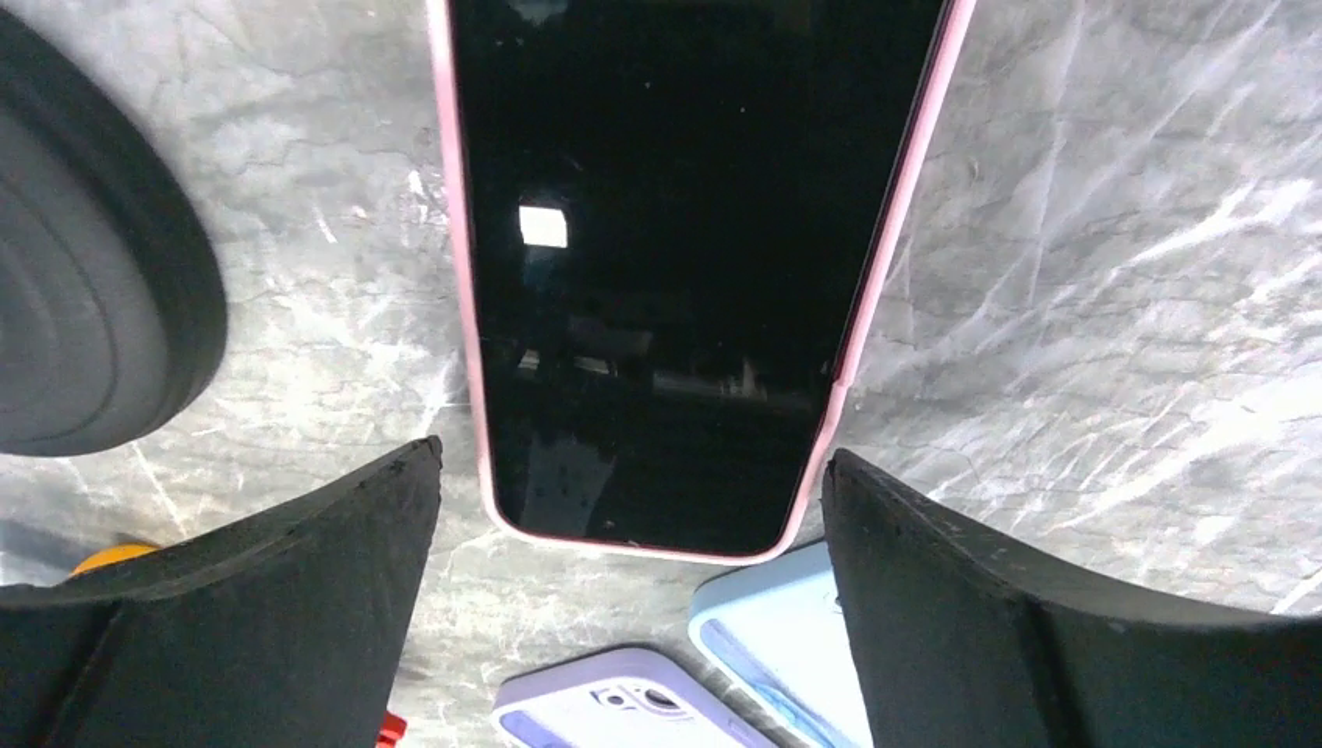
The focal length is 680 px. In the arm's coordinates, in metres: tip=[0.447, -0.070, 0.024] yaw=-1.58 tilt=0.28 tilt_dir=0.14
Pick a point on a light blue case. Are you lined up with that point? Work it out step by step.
Light blue case: at (769, 635)
Where the gripper would land: (632, 455)
Gap right in the picture ≈ 0.040 m
Gap up in the picture ≈ -0.086 m
Picture right, in the arm's axes = (cos(yaw), sin(yaw)) = (cos(-1.58), sin(-1.58)) = (-0.009, -1.000)
Picture up, in the arm's axes = (-sin(yaw), cos(yaw)) = (1.000, -0.009)
Move = gap right · picture right + gap up · picture up = 0.040 · (-0.009, -1.000) + (-0.086) · (1.000, -0.009) = (-0.086, -0.039) m
Goal = tip + move = (0.447, -0.070) + (-0.086, -0.039) = (0.361, -0.109) m
Length of the move = √((-0.086)² + (-0.039)²) = 0.094 m
Lined up (within 0.02 m)? 0.094 ≥ 0.02, so no
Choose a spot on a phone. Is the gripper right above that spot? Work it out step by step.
Phone: at (686, 139)
Where the gripper would land: (632, 455)
Gap right in the picture ≈ 0.009 m
Gap up in the picture ≈ 0.070 m
Picture right, in the arm's axes = (cos(yaw), sin(yaw)) = (cos(-1.58), sin(-1.58)) = (-0.009, -1.000)
Picture up, in the arm's axes = (-sin(yaw), cos(yaw)) = (1.000, -0.009)
Move = gap right · picture right + gap up · picture up = 0.009 · (-0.009, -1.000) + 0.070 · (1.000, -0.009) = (0.070, -0.010) m
Goal = tip + move = (0.447, -0.070) + (0.070, -0.010) = (0.517, -0.080) m
Length of the move = √(0.070² + (-0.010)²) = 0.071 m
Lined up (within 0.02 m)? 0.071 ≥ 0.02, so no
